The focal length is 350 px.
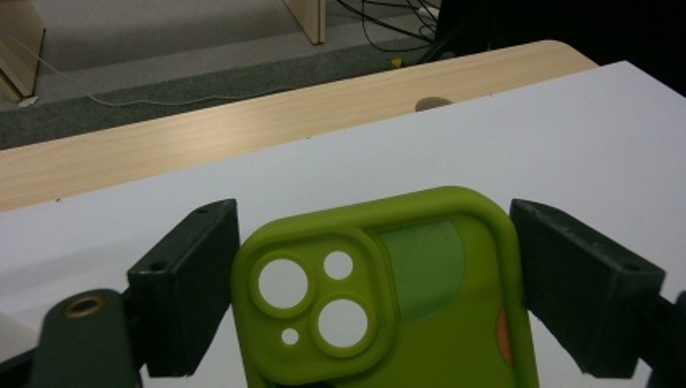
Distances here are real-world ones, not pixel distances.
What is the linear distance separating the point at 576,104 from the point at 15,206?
52.5 cm

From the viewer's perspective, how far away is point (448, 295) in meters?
0.084

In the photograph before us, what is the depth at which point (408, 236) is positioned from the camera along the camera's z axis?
8.6cm

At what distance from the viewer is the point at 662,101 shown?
362 millimetres

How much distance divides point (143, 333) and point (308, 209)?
0.209 meters

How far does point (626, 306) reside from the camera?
6.3cm

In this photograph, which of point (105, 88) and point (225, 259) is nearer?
point (225, 259)

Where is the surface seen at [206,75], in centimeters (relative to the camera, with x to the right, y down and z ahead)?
(-57.4, -50.3, 147.2)

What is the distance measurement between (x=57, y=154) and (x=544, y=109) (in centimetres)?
47.3

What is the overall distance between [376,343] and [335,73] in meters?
1.524

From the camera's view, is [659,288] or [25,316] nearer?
[659,288]

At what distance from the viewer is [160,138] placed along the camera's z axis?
1.123 feet

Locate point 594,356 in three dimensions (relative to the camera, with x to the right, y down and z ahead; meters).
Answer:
(0.049, 0.032, 0.068)

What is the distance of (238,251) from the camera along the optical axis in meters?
0.087

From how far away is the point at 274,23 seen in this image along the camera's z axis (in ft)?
5.729

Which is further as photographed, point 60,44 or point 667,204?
point 60,44

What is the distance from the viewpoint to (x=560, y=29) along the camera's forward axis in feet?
3.403

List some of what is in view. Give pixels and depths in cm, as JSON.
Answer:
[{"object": "case", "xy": [381, 298], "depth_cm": 8.3}]
